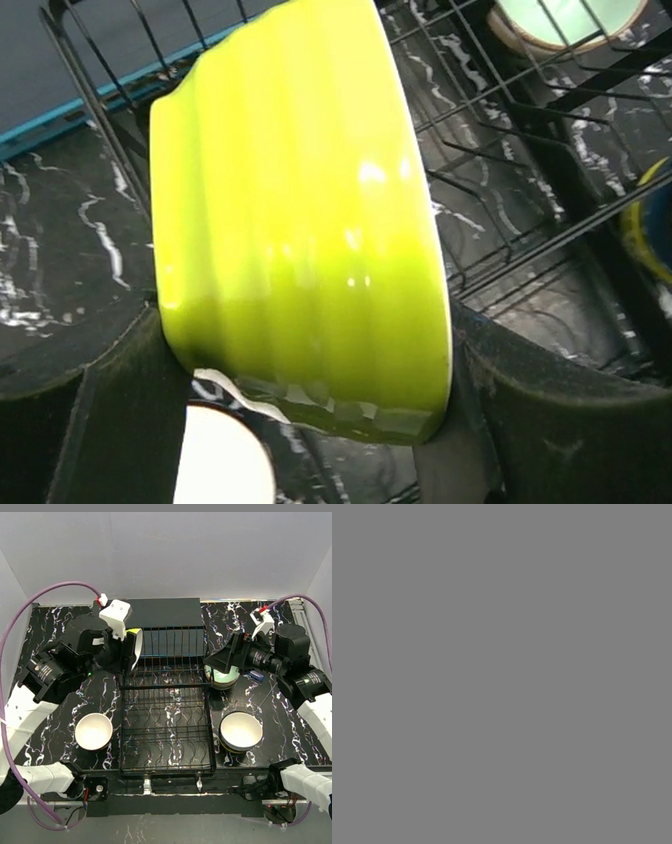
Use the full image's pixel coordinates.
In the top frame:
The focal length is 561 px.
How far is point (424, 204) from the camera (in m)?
0.088
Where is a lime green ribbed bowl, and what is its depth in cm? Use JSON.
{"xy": [299, 208], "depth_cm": 9.3}
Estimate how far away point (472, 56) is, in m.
0.494
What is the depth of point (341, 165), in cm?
9.2
